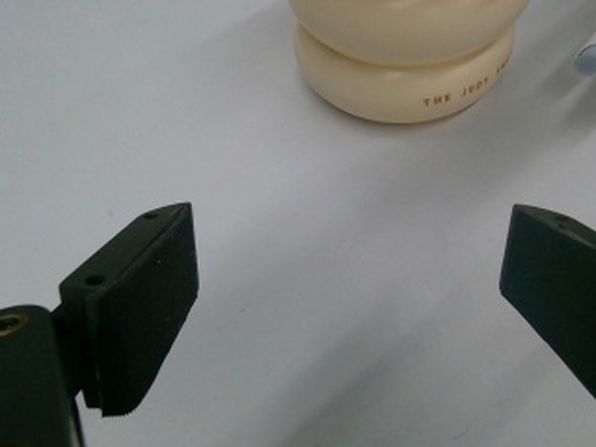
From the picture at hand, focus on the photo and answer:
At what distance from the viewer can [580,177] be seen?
6.41 inches

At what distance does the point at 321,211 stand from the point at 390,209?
0.029 metres

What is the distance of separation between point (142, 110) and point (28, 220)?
0.076 metres

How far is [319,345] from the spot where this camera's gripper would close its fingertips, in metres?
0.055

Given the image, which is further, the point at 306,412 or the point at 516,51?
the point at 516,51

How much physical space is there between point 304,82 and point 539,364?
16.5 centimetres

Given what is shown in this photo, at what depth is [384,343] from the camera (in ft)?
0.465

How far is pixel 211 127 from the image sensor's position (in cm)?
20.4

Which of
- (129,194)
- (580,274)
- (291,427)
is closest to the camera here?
(580,274)

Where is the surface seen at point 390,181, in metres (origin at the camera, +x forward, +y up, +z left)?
(0.174, 0.018, -0.040)

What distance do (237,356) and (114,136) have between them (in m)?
0.132

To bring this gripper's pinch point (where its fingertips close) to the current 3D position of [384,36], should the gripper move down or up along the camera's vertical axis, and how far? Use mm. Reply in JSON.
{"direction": "up", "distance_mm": 69}

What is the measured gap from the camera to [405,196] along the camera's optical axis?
0.170 m

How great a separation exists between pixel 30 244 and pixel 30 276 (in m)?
0.016

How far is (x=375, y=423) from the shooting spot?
0.426 feet

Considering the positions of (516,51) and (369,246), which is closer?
(369,246)

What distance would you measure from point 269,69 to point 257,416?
170 mm

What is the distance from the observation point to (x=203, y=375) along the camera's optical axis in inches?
5.72

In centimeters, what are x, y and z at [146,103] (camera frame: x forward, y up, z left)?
(21.9, 6.4, 8.0)

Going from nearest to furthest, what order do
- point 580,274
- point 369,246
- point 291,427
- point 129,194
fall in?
point 580,274 → point 291,427 → point 369,246 → point 129,194

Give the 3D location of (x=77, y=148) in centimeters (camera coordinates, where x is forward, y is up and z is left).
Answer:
(20.9, 3.8, 11.0)

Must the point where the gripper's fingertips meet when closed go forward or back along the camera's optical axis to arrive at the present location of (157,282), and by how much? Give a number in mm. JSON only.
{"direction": "back", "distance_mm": 30}

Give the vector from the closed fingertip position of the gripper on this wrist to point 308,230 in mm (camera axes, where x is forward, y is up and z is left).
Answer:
(58, -1, 13)

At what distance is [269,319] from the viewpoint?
15.2 centimetres

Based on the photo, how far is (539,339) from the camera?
0.135 meters

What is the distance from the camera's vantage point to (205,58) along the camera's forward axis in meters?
0.232

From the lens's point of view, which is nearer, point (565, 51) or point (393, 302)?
point (393, 302)
